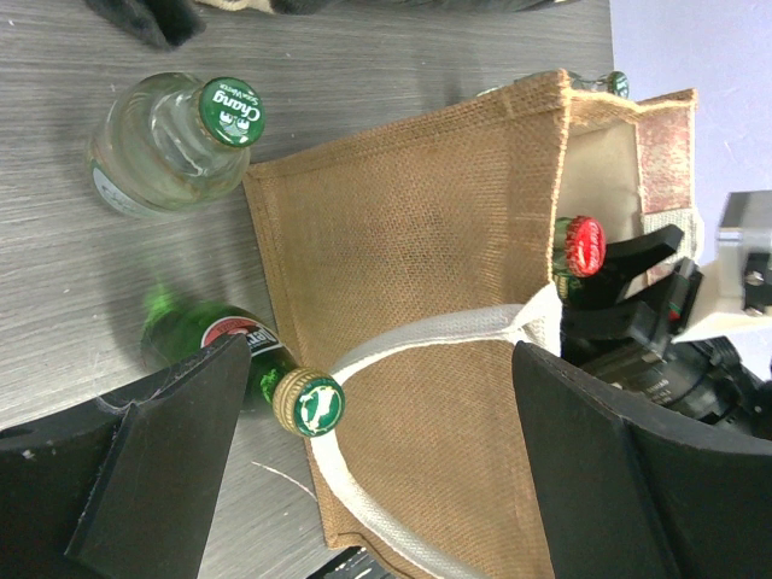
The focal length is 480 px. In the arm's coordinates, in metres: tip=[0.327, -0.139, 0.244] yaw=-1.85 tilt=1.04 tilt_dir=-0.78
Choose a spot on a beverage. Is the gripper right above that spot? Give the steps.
Beverage: at (167, 151)
Spot straight below the gripper: (215, 316)
Offset right in the image ≈ -0.038 m
Offset up in the image ≈ 0.074 m
Image right, in the arm's axes = (cos(yaw), sin(yaw)) = (cos(-1.85), sin(-1.85)) = (-0.276, -0.961)
Image up, in the arm's axes = (-sin(yaw), cos(yaw)) = (0.961, -0.276)
Move = offset right * image right + offset up * image up = -0.038 * (-0.276, -0.961) + 0.074 * (0.961, -0.276) = (0.082, 0.016) m
Target = tip + move = (0.327, -0.139) + (0.082, 0.016) = (0.409, -0.123) m
Distance to move = sqrt(0.082^2 + 0.016^2) = 0.084 m
Lined up (within 0.02 m)? 0.084 >= 0.02, so no
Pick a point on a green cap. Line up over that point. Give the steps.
Green cap: at (229, 103)
Spot straight below the gripper: (215, 316)
Offset right in the image ≈ -0.025 m, after correcting for the viewing angle (in raw pixels, the point is right of the landing spot)
Offset up in the image ≈ 0.087 m
Image right, in the arm's axes = (cos(yaw), sin(yaw)) = (cos(-1.85), sin(-1.85)) = (-0.276, -0.961)
Image up, in the arm's axes = (-sin(yaw), cos(yaw)) = (0.961, -0.276)
Move = offset right * image right + offset up * image up = -0.025 * (-0.276, -0.961) + 0.087 * (0.961, -0.276) = (0.091, 0.000) m
Target = tip + move = (0.327, -0.139) + (0.091, 0.000) = (0.418, -0.139) m
Distance to move = sqrt(0.091^2 + 0.000^2) = 0.091 m
Lined up already (within 0.02 m)? 0.091 >= 0.02, so no
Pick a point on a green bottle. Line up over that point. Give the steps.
Green bottle: at (306, 398)
Spot straight below the gripper: (215, 316)
Offset right in the image ≈ 0.003 m
Offset up in the image ≈ -0.027 m
Image right, in the arm's axes = (cos(yaw), sin(yaw)) = (cos(-1.85), sin(-1.85)) = (-0.276, -0.961)
Image up, in the arm's axes = (-sin(yaw), cos(yaw)) = (0.961, -0.276)
Move = offset right * image right + offset up * image up = 0.003 * (-0.276, -0.961) + (-0.027) * (0.961, -0.276) = (-0.027, 0.005) m
Target = tip + move = (0.327, -0.139) + (-0.027, 0.005) = (0.300, -0.134) m
Distance to move = sqrt((-0.027)^2 + 0.005^2) = 0.027 m
Lined up already (within 0.02 m)? 0.027 >= 0.02, so no
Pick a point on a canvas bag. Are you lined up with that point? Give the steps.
Canvas bag: at (405, 222)
Spot straight below the gripper: (215, 316)
Offset right in the image ≈ 0.078 m
Offset up in the image ≈ 0.051 m
Image right, in the arm's axes = (cos(yaw), sin(yaw)) = (cos(-1.85), sin(-1.85)) = (-0.276, -0.961)
Image up, in the arm's axes = (-sin(yaw), cos(yaw)) = (0.961, -0.276)
Move = offset right * image right + offset up * image up = 0.078 * (-0.276, -0.961) + 0.051 * (0.961, -0.276) = (0.027, -0.089) m
Target = tip + move = (0.327, -0.139) + (0.027, -0.089) = (0.354, -0.228) m
Distance to move = sqrt(0.027^2 + (-0.089)^2) = 0.093 m
Lined up (within 0.02 m)? 0.093 >= 0.02, so no
